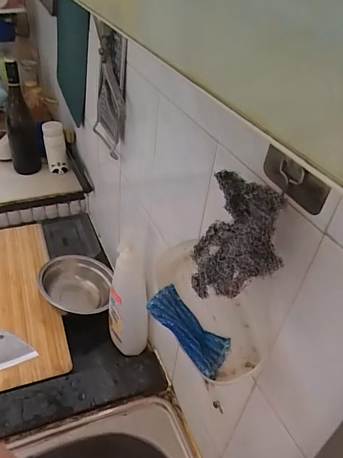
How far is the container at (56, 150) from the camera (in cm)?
103.1
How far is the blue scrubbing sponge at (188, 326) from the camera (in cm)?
37.5
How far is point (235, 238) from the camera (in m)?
0.296
